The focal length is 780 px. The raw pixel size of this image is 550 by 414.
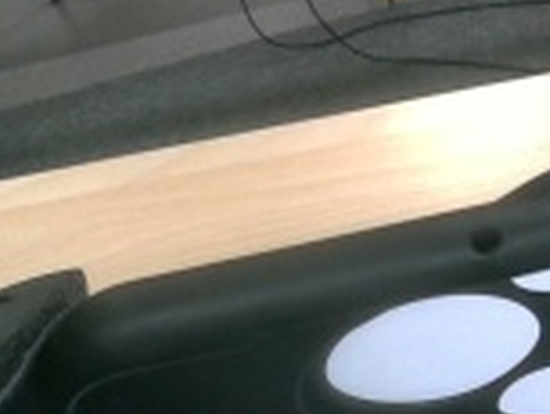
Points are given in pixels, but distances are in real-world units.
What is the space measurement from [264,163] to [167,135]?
3.572 feet

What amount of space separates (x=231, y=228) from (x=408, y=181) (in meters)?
0.08

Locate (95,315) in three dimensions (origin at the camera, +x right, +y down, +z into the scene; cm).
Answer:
(-1.9, 1.2, 8.3)

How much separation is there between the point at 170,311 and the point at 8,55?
1.68m

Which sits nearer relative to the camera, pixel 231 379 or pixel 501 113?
pixel 231 379

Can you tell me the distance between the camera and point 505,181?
0.33 m

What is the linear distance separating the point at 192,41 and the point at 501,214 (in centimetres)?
156.3

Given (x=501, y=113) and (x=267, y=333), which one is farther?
(x=501, y=113)

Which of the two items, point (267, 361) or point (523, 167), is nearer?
point (267, 361)

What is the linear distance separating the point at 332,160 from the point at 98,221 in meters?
0.11

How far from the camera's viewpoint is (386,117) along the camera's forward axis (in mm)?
371

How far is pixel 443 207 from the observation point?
0.33m

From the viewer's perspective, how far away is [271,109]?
56.50 inches

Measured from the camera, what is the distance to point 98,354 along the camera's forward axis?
8.2 centimetres

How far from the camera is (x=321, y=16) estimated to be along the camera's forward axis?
1.59 meters

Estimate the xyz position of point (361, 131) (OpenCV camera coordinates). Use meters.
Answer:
(0.041, -0.035, 0.366)

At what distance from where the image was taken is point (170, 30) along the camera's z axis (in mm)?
1625

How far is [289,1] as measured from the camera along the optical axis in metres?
1.63

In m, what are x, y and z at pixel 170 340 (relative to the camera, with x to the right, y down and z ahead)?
(-0.010, 0.014, 0.080)

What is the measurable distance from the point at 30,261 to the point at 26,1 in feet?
5.10

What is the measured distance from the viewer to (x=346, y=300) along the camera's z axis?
7.6 cm
